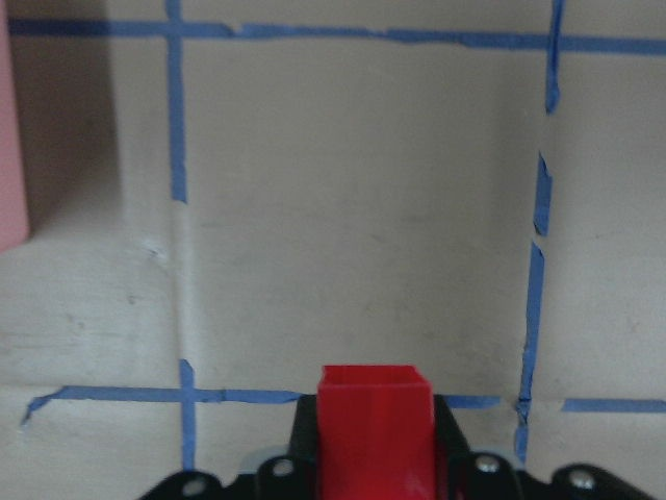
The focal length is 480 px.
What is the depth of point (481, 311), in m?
0.33
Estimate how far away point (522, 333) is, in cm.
33.3
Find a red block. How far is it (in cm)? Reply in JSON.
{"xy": [376, 411], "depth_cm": 13.5}
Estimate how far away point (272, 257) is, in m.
0.32
